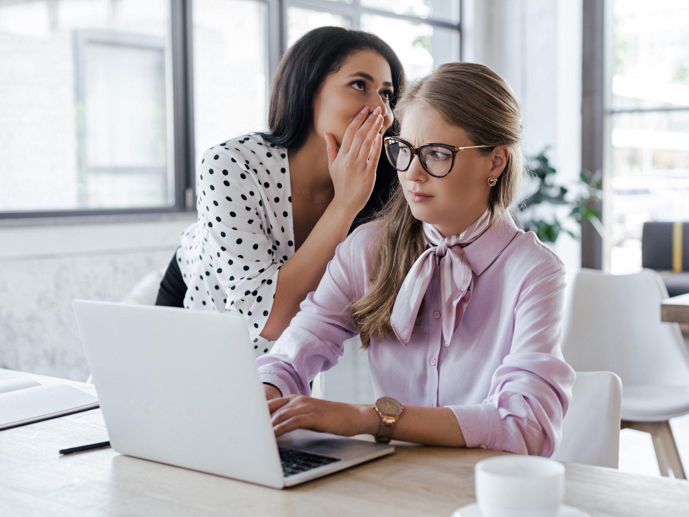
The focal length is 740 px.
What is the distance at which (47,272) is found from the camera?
3.28 meters

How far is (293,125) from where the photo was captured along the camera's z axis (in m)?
1.62

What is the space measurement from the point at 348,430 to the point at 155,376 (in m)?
0.27

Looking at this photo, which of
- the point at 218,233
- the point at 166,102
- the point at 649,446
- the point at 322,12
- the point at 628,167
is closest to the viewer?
the point at 218,233

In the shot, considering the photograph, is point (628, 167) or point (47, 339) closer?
point (47, 339)

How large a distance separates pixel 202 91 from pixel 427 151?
3.09 metres

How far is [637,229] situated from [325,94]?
4.70 meters

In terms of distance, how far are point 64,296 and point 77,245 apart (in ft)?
0.79

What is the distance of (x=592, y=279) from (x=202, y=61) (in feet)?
8.34

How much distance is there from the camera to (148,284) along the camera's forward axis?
2.13 metres

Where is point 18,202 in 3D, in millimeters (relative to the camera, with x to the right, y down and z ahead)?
(-1482, -255, 3343)

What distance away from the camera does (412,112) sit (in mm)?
1273

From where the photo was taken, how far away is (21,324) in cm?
320

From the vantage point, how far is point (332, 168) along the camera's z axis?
1550 millimetres

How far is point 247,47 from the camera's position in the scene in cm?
428

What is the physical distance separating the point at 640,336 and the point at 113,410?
6.22 ft

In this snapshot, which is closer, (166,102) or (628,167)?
(166,102)

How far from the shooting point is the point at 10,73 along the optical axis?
3.30m

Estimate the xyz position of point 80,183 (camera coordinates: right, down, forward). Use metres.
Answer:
(-1.29, -0.37, 3.60)

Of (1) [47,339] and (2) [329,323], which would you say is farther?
(1) [47,339]

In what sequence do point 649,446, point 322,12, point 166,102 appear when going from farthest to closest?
point 322,12 > point 166,102 > point 649,446

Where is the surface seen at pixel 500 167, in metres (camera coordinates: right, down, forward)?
(0.27, -0.16, 1.29)

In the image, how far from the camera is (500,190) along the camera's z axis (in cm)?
132
